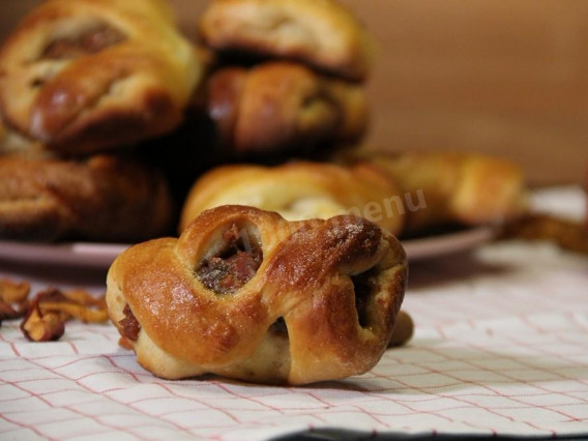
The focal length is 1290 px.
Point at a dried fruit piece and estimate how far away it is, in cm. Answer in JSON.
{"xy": [60, 312], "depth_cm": 46.5}
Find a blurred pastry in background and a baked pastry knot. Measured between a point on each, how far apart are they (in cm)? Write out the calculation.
Blurred pastry in background: at (301, 193), depth ≈ 55.0 cm
Baked pastry knot: at (260, 297), depth ≈ 39.0 cm
Gap in the image plane ≈ 3.6 cm
Depth gap = 55.0 - 39.0 = 16.0 cm
Distance = √(gap in the image plane² + depth gap²) = √(3.6² + 16.0²) = 16.4 cm
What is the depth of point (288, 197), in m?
0.548
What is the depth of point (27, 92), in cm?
55.5
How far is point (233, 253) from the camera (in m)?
0.406
